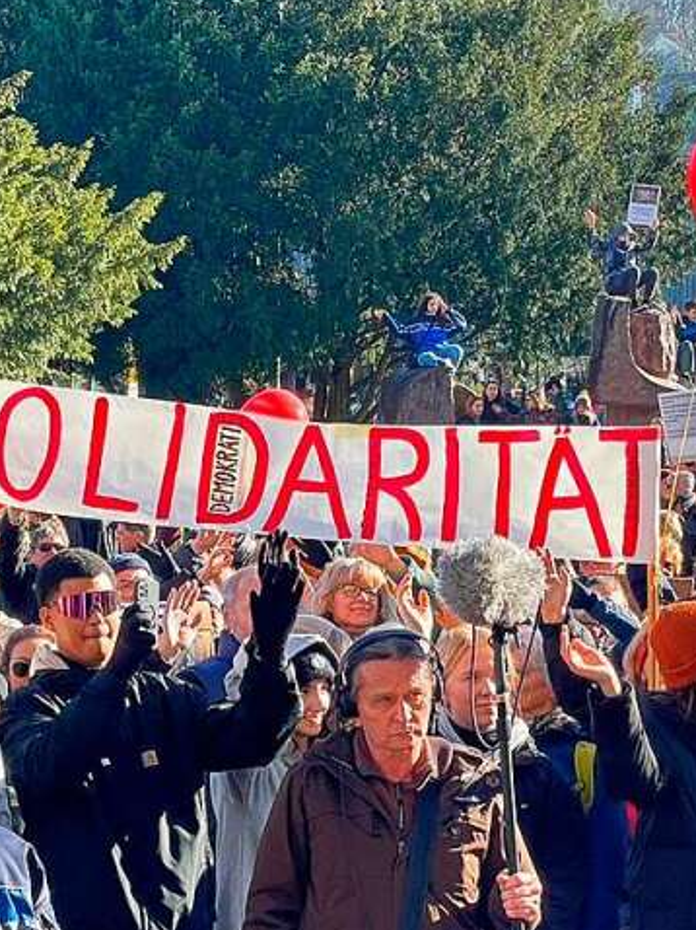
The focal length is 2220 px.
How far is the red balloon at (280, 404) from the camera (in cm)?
800.8
